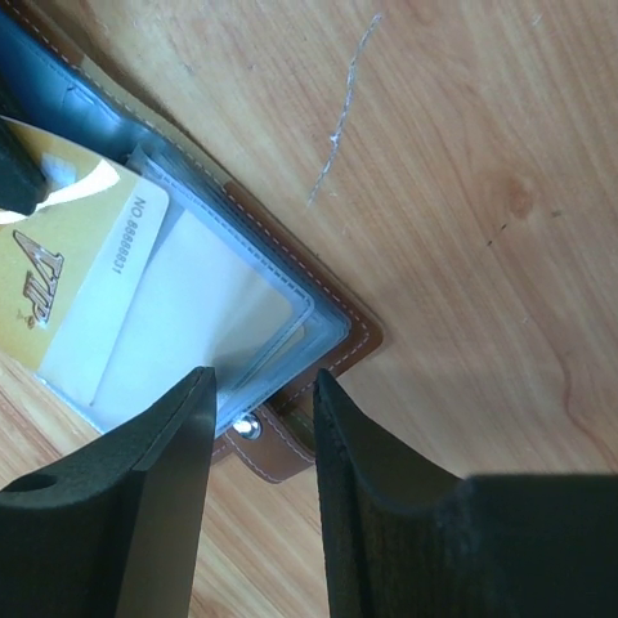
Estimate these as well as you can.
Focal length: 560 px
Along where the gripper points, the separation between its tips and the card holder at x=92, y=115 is 4 centimeters.
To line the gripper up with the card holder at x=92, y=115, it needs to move 4 centimeters left.
